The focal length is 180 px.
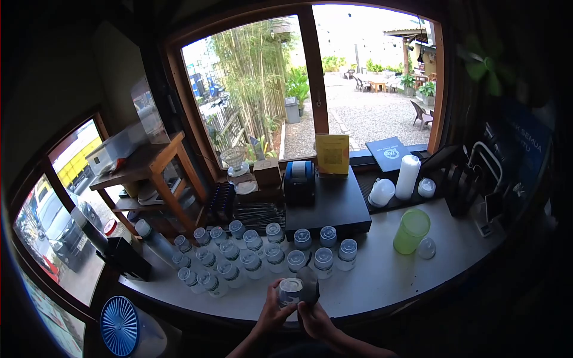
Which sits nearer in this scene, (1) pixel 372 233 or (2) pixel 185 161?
(1) pixel 372 233

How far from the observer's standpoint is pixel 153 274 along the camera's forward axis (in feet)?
2.067

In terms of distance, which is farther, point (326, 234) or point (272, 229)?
point (272, 229)

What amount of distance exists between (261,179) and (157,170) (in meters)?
0.485

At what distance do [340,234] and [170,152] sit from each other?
0.756 m

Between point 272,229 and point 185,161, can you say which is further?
point 185,161

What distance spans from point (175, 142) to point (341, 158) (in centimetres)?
74.5

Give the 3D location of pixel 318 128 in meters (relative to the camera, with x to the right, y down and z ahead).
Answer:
(0.176, -0.236, 0.916)

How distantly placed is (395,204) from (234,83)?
120.61 inches

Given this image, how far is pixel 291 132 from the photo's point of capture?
414.0cm

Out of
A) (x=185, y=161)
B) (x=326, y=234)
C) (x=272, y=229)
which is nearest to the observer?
(x=326, y=234)

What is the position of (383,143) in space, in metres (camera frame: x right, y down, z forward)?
(0.635, -0.197, 1.050)

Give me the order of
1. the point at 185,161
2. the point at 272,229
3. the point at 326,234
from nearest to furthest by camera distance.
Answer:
the point at 326,234 < the point at 272,229 < the point at 185,161

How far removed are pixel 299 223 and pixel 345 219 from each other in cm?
17.8

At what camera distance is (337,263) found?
0.599 m

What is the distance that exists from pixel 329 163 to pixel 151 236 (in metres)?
0.852

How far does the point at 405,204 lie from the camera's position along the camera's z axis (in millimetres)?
776

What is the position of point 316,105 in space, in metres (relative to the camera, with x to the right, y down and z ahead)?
(0.153, -0.337, 0.844)

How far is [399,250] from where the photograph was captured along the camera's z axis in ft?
1.887

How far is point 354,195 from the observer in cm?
75.3

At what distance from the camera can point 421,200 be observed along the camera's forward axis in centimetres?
75.7

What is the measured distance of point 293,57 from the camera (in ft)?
19.597

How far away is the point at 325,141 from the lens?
31.28 inches
